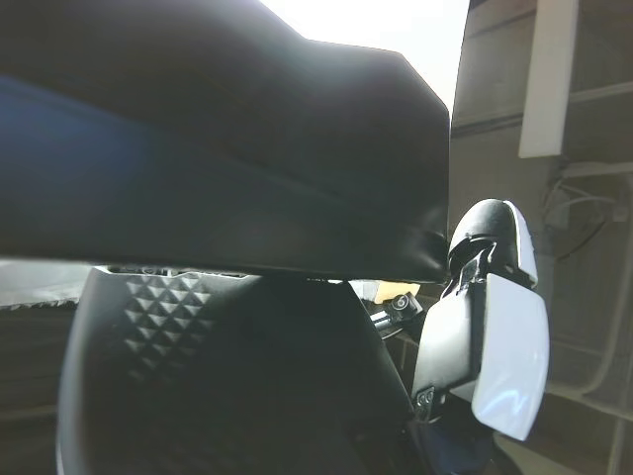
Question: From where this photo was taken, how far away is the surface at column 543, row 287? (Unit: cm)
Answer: 218.2

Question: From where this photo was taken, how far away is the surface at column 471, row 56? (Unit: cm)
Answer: 237.1

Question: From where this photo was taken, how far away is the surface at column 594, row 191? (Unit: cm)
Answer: 189.0

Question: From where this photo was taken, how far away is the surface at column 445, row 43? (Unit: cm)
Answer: 72.7

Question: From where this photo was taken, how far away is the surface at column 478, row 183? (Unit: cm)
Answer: 231.8

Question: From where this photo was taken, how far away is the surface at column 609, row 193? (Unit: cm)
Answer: 184.7

